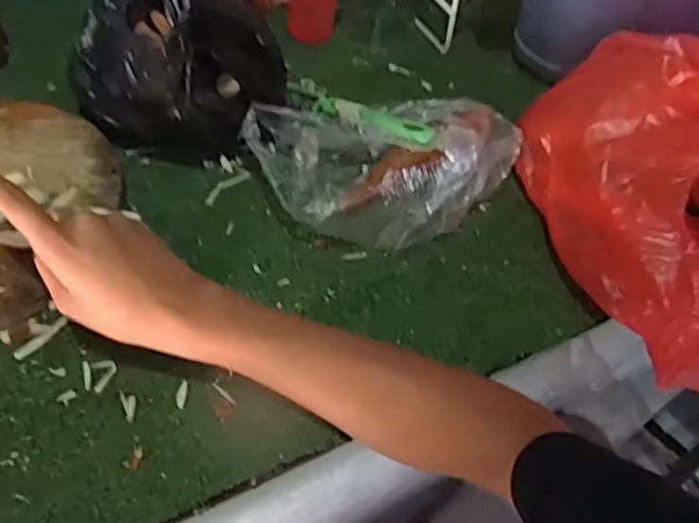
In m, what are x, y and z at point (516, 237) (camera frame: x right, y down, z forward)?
(0.142, -0.019, 0.541)

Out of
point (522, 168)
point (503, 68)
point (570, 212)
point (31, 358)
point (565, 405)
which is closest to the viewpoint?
point (31, 358)

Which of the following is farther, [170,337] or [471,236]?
[471,236]

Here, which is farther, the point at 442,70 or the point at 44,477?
the point at 442,70

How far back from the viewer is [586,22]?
0.646m

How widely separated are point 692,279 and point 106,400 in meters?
0.401

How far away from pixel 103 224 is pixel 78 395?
12.4 cm

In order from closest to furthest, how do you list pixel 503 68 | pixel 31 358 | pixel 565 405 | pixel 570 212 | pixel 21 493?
pixel 21 493 < pixel 31 358 < pixel 570 212 < pixel 503 68 < pixel 565 405

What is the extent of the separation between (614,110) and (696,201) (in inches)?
3.90

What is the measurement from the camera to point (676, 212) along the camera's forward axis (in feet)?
1.430

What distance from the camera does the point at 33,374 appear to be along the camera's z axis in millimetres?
450

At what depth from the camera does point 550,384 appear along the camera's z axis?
1.439 m

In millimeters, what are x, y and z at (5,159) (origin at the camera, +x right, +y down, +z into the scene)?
(-299, -88, 558)

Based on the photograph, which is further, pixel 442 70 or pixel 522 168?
pixel 442 70

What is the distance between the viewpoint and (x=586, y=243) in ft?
1.633

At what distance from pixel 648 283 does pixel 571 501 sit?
0.174m

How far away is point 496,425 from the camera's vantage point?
392 mm

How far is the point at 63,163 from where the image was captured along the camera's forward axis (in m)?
0.549

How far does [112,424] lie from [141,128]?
0.247 meters

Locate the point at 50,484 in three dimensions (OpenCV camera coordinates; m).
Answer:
(-0.192, 0.144, 0.401)

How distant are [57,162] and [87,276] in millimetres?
195

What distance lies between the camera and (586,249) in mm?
496

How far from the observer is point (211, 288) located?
42.3 cm
